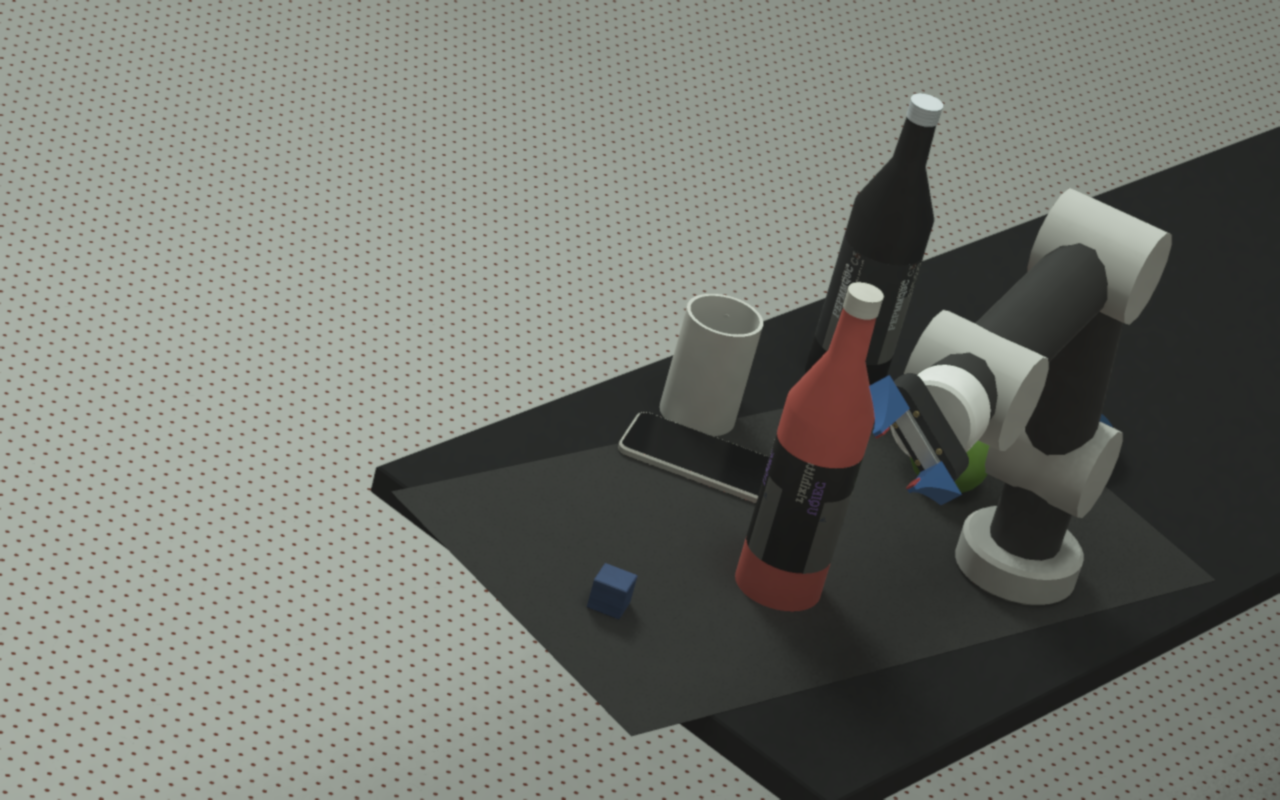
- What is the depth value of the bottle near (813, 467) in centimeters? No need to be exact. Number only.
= 347
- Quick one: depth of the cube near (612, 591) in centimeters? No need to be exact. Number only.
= 346
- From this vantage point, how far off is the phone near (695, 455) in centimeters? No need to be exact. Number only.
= 370
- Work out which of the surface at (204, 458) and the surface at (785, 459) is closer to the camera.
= surface at (785, 459)
